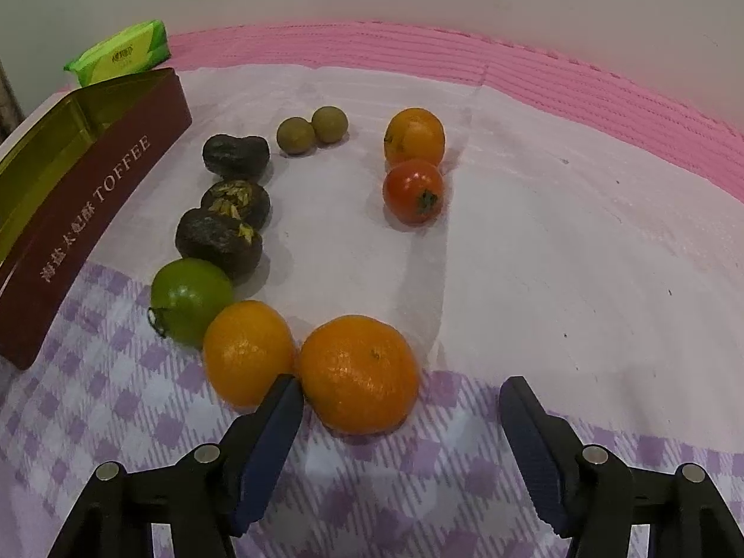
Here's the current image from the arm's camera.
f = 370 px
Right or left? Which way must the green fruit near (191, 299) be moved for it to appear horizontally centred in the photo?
right
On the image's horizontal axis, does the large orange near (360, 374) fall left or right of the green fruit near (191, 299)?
right
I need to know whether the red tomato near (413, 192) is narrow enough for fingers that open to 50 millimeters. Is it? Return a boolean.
true
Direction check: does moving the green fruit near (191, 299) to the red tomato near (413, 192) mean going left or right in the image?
right
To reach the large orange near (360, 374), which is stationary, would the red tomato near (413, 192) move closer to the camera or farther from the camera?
closer
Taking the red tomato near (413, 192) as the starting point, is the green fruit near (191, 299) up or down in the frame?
down
